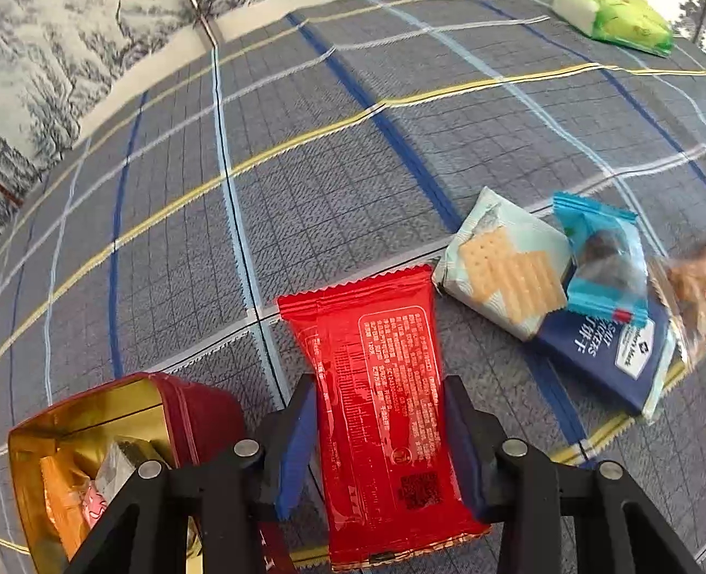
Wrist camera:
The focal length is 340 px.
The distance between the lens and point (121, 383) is 10.4 cm.
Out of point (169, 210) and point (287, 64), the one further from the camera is point (287, 64).
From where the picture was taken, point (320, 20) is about 29.6 cm away.
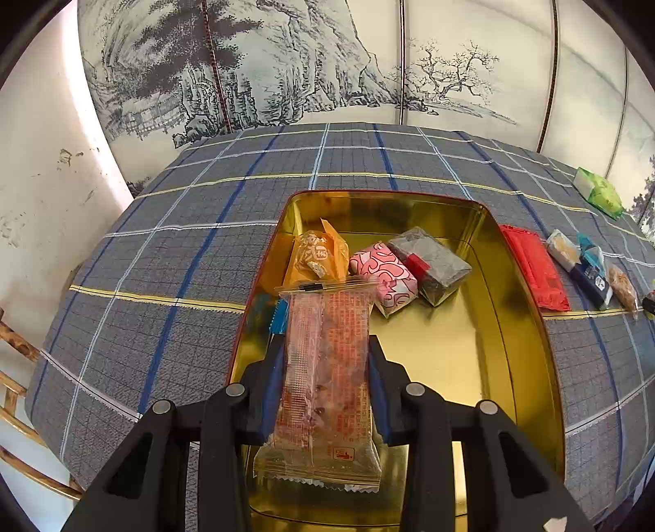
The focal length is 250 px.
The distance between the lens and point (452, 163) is 35.4 cm.
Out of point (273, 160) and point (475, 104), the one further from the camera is point (475, 104).
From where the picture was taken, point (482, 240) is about 19.5 cm away.
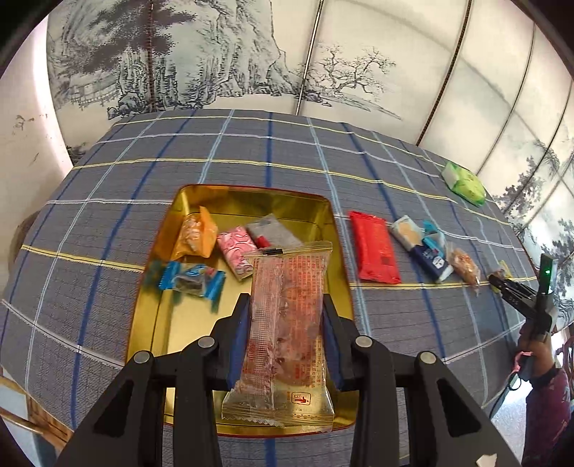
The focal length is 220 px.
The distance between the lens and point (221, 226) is 26.5 cm.
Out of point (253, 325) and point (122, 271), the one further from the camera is point (122, 271).
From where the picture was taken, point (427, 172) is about 49.2 cm away.
